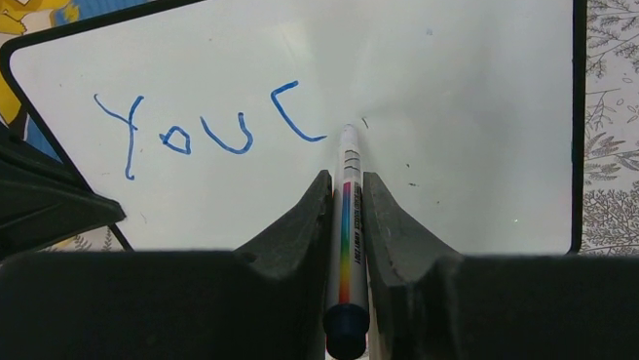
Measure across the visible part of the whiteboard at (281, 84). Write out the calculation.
Physical size ≈ 29.7 cm
Edge pixels: (17, 84), (573, 84)
Apparent size = 573 - 17 = 556 px
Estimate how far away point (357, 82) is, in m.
0.213
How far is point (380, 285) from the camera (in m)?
0.071
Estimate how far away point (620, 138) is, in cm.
31.4
